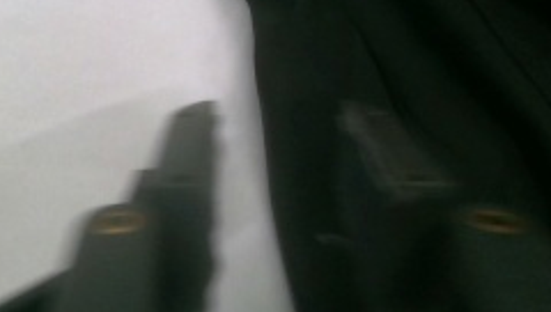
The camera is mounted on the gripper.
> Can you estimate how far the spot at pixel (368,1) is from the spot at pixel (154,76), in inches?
2.7
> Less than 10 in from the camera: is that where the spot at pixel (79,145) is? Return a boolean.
True
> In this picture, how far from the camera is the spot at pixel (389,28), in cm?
14.8
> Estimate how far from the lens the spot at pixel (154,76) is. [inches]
4.9
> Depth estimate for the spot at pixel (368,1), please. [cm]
14.9
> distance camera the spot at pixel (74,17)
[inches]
4.8
